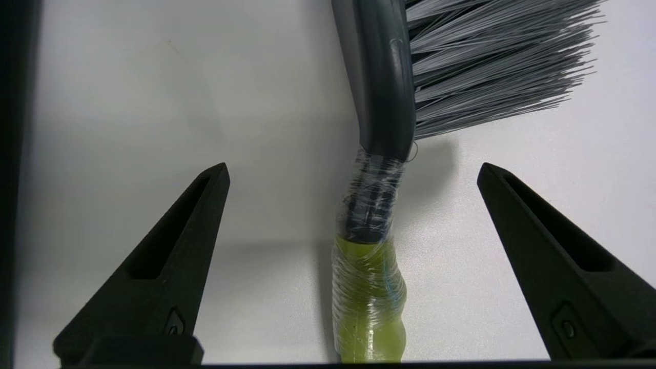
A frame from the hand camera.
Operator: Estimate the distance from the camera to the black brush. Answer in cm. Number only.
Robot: 10.3
